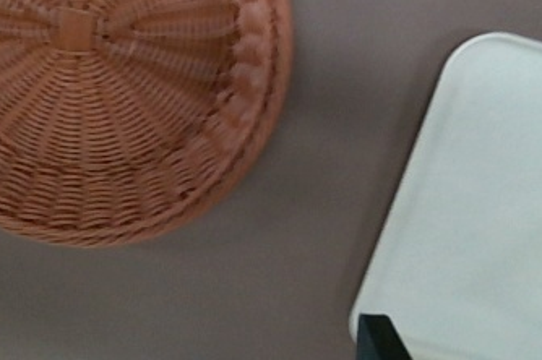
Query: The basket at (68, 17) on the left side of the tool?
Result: Yes.
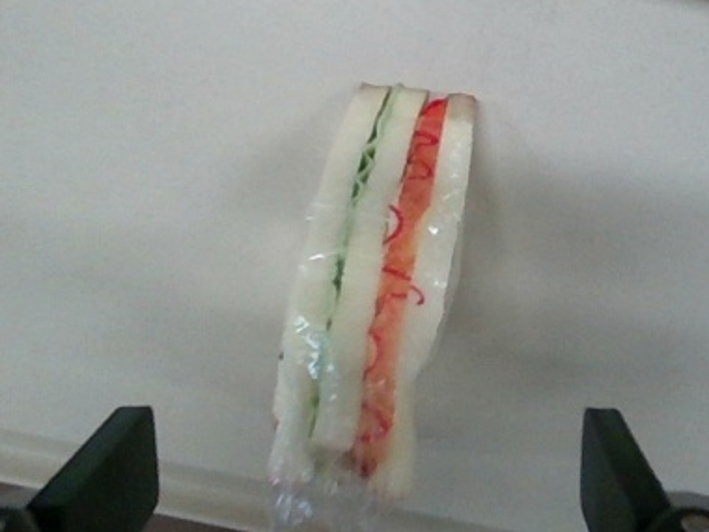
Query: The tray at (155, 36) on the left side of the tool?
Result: Yes.
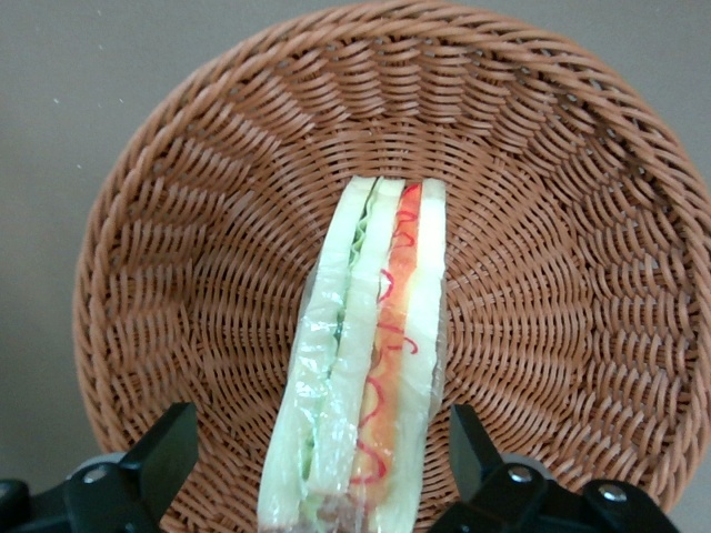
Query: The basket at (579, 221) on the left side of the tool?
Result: No.
